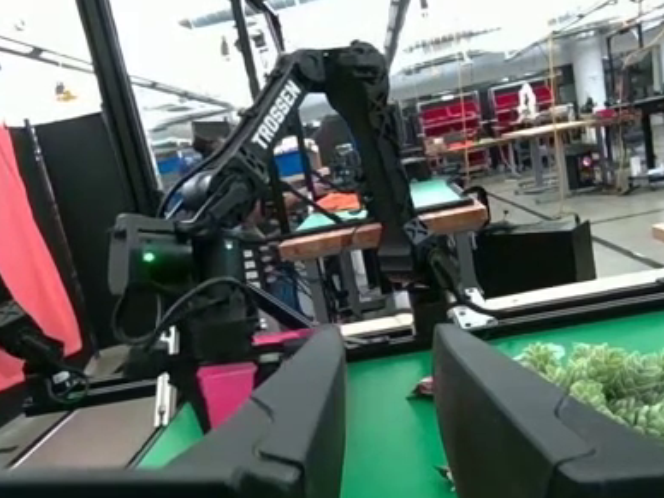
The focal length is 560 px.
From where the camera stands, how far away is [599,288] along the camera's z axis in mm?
821

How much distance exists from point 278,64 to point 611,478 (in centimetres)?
64.6

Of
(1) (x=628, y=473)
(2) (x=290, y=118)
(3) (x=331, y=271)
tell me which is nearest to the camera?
(1) (x=628, y=473)

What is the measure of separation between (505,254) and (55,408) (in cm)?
223.8

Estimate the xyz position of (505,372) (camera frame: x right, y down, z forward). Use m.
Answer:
(0.026, 0.018, 0.081)

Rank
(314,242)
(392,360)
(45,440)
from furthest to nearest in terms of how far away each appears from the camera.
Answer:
(45,440) > (314,242) > (392,360)

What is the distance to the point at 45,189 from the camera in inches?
147.13

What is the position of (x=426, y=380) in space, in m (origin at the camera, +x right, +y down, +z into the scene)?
(0.111, 0.154, 0.644)

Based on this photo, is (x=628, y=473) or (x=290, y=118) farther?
(x=290, y=118)

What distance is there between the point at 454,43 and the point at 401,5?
2.384 feet

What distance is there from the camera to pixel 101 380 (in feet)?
2.938

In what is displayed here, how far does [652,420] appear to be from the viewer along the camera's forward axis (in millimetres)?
279

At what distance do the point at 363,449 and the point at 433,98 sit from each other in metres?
4.829

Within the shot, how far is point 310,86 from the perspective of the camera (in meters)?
0.629

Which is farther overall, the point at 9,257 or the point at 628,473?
the point at 9,257

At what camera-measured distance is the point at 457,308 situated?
2.681 ft

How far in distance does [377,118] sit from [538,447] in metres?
0.653

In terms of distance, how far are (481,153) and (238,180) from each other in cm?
483.4

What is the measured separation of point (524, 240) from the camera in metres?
2.651

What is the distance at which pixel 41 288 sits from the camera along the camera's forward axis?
3555mm

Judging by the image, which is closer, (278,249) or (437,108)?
(278,249)

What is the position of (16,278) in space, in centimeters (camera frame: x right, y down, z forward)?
(-193.2, 17.8, 337.5)

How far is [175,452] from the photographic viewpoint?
0.632m
